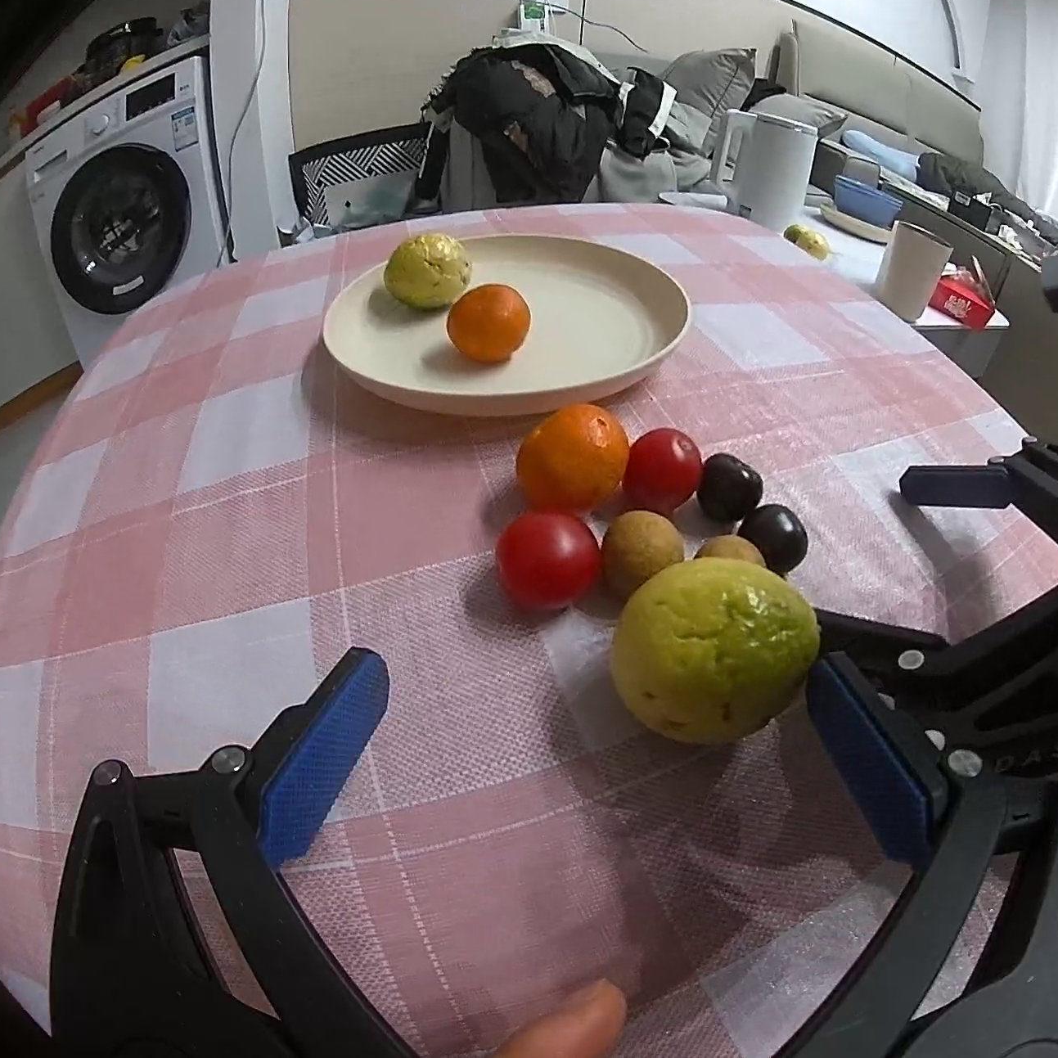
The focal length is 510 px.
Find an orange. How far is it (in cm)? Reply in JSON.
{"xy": [571, 461], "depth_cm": 16.1}
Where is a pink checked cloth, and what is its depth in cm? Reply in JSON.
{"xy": [222, 516], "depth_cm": 16.9}
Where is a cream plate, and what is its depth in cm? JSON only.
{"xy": [608, 313], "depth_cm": 28.7}
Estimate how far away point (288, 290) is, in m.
0.315
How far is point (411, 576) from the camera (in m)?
0.163
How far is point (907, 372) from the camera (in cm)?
29.5
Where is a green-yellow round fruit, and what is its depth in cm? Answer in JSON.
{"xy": [717, 642], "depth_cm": 10.7}
